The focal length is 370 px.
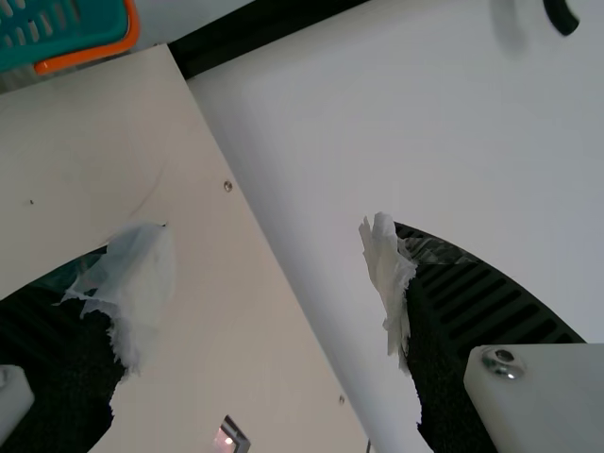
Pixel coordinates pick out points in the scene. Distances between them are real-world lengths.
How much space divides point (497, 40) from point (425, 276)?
30.9 cm

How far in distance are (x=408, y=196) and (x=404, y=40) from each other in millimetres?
166

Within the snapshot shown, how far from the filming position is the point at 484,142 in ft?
1.20

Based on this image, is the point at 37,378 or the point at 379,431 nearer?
the point at 37,378

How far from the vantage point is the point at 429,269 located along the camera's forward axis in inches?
3.77

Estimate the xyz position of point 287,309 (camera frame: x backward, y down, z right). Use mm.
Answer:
(-494, 118, -20)

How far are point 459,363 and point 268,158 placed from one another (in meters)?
0.39

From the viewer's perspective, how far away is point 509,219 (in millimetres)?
406

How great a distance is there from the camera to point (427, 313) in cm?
8.3

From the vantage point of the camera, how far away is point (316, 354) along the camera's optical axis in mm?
551

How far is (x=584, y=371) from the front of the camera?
6.5 centimetres

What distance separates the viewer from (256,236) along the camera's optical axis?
449 mm

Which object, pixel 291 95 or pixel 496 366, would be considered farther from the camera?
pixel 291 95

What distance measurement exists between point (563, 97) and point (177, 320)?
403 mm

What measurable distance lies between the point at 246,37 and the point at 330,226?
0.792 feet

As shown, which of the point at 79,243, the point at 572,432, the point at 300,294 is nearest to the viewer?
the point at 572,432

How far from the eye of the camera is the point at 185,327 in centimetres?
34.6

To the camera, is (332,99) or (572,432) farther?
(332,99)

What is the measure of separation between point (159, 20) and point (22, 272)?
0.28 meters

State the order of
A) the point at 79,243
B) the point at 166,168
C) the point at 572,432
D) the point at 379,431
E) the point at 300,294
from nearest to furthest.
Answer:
1. the point at 572,432
2. the point at 79,243
3. the point at 166,168
4. the point at 300,294
5. the point at 379,431

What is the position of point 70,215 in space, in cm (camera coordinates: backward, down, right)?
(-26.6, -0.4, -16.9)

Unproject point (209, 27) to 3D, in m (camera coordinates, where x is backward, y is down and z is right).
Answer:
(-0.334, -0.176, -0.085)

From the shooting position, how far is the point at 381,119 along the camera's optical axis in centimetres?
37.7
